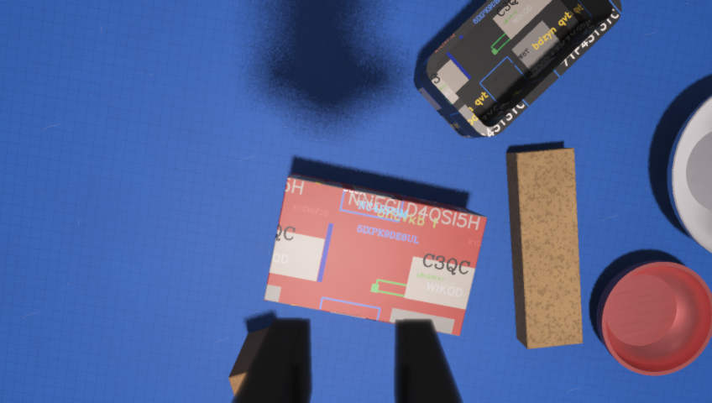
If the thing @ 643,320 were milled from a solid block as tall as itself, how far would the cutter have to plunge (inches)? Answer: 1.0 inches
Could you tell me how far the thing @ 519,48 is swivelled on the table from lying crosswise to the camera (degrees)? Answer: 44°
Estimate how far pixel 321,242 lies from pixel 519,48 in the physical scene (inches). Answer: 9.8 inches
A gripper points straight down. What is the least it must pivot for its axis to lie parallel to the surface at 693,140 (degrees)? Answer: 61°
